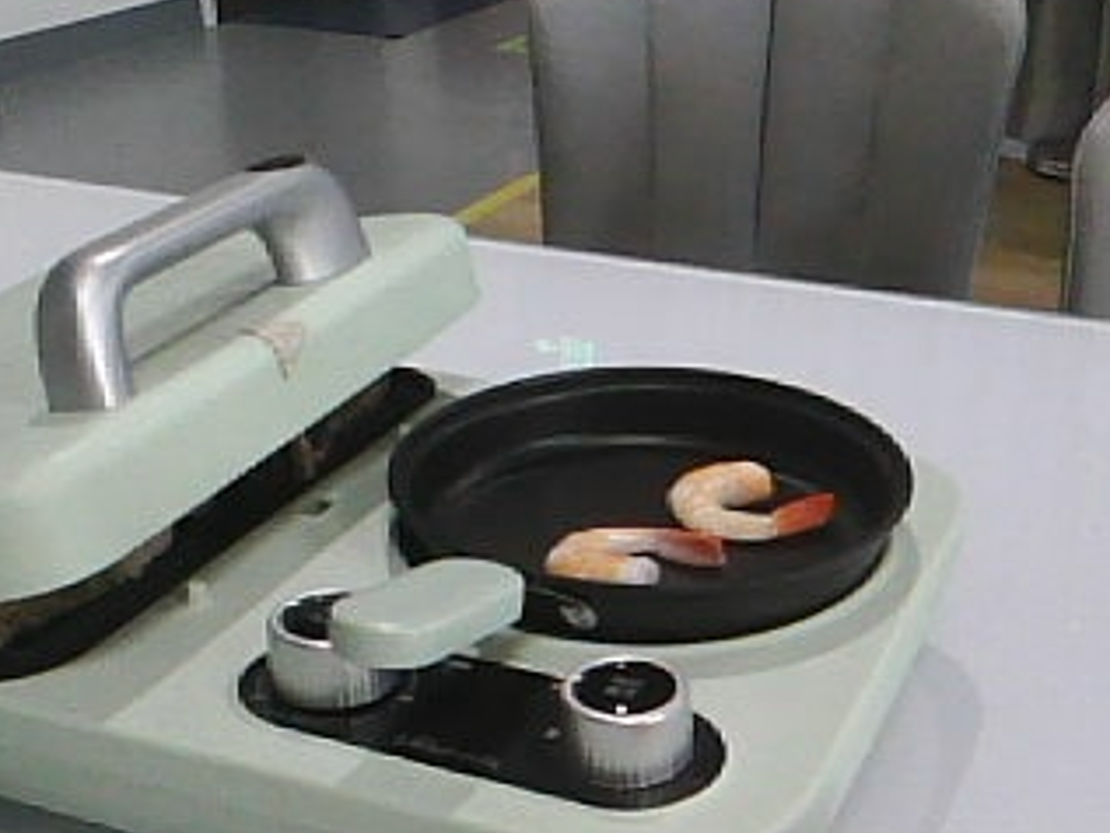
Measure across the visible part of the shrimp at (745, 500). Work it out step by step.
Physical size ≈ 5.3 cm
Edge pixels: (670, 500), (835, 500)
Apparent size = 835 - 670 = 165 px
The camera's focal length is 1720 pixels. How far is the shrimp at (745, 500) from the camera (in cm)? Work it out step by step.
Depth = focal length × physical size / apparent size = 1720 × 5.3 / 165 = 55.2 cm
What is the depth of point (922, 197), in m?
1.721
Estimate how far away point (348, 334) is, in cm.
53.9
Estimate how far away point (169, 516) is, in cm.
46.5
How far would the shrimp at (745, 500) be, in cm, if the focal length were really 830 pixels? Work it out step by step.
Depth = focal length × physical size / apparent size = 830 × 5.3 / 165 = 26.7 cm
